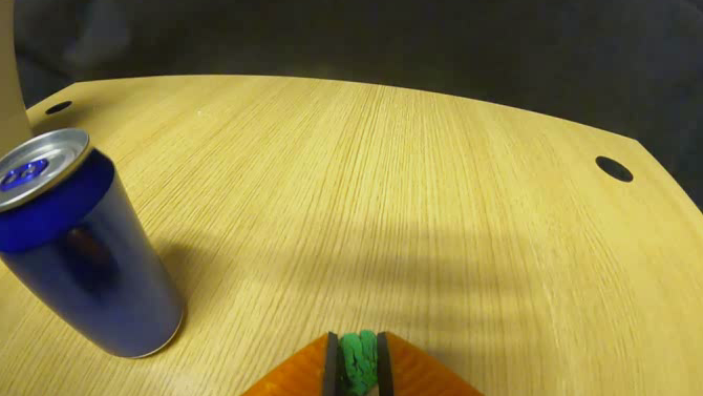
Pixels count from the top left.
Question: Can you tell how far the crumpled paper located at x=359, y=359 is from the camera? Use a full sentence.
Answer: The picture puts the crumpled paper located at x=359, y=359 at a depth of 125 mm.

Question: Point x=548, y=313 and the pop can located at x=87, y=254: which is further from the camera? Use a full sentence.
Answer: Between point x=548, y=313 and the pop can located at x=87, y=254, the one lying at greater depth is point x=548, y=313.

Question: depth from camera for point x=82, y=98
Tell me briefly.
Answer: Point x=82, y=98 is at a depth of 390 mm.

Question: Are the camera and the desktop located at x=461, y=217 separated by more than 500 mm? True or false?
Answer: false

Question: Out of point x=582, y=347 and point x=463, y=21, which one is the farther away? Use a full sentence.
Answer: Between point x=582, y=347 and point x=463, y=21, the object deeper in the scene is point x=463, y=21.

